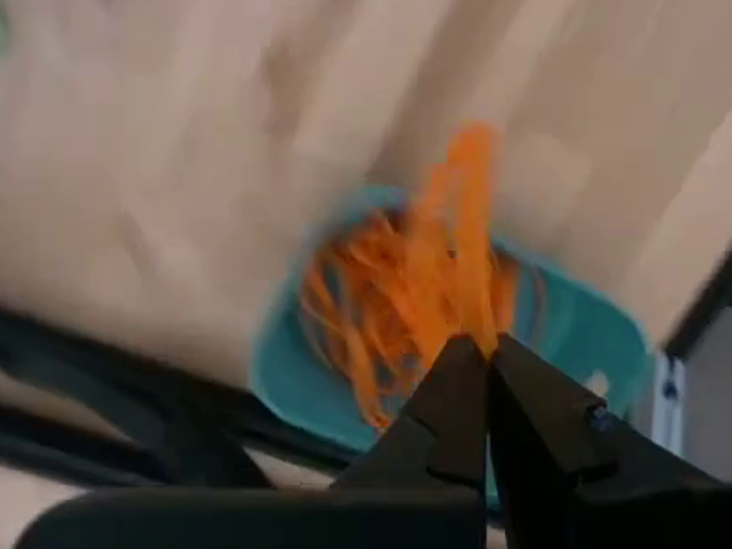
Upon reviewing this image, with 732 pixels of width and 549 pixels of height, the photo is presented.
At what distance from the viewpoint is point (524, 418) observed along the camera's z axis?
0.071m

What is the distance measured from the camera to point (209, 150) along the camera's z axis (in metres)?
0.265

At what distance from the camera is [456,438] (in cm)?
6.6

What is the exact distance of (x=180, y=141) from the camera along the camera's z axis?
0.264 m

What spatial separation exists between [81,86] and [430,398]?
23.7cm

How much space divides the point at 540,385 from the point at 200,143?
8.67 inches

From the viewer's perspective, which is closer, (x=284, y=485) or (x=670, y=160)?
(x=670, y=160)

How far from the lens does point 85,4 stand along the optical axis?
0.242m

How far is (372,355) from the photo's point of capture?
10.72 inches

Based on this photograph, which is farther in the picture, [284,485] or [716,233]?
[284,485]

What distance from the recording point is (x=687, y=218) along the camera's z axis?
0.918 ft

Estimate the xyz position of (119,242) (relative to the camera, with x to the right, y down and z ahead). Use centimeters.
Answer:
(-11.2, -1.5, 28.2)

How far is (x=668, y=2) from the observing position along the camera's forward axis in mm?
241

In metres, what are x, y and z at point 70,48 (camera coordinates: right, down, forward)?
(-0.119, -0.091, 0.249)

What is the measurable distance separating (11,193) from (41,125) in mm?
35

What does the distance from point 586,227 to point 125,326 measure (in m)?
0.230

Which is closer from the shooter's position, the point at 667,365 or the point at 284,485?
the point at 667,365
